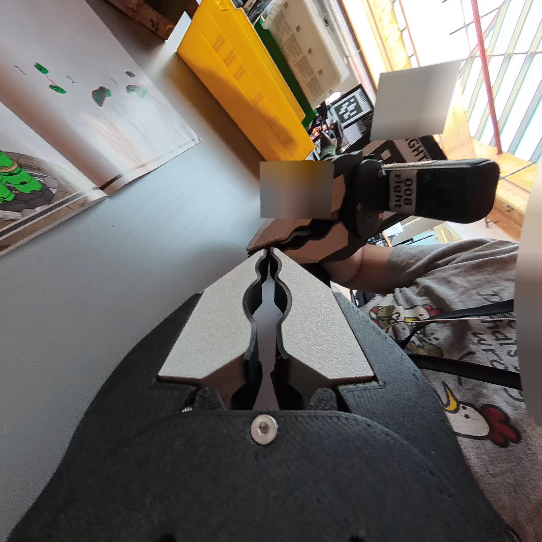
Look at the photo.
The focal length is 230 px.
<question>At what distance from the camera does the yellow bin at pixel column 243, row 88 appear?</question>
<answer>~40.5 cm</answer>
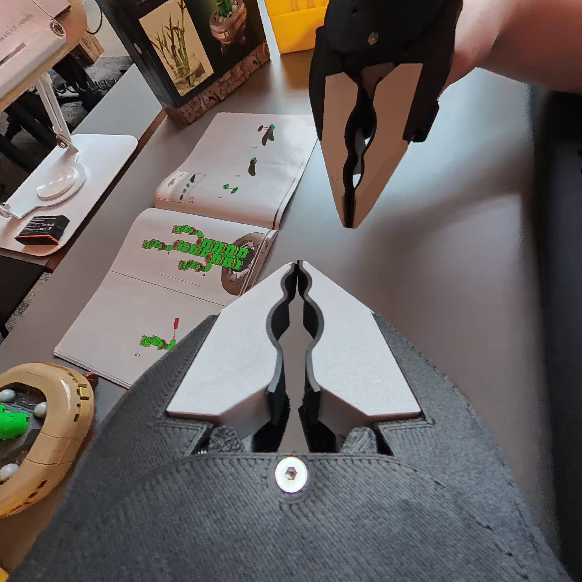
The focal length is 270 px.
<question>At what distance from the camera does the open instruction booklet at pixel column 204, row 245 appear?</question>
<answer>~29.6 cm</answer>
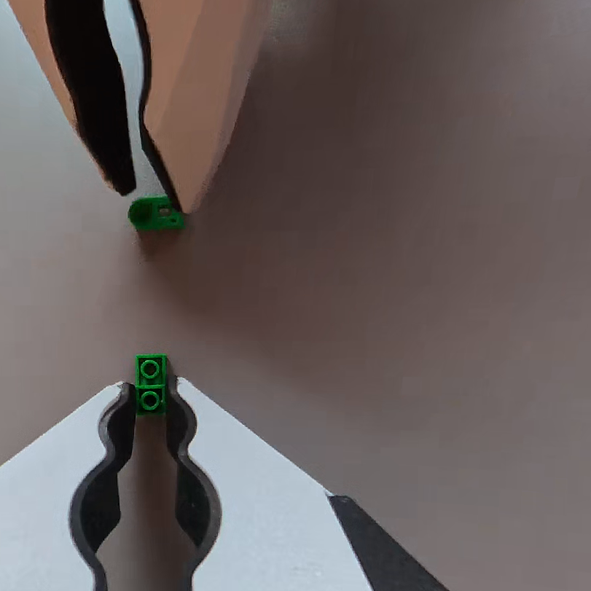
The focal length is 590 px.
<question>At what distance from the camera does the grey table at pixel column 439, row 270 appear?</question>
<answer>~15.9 cm</answer>
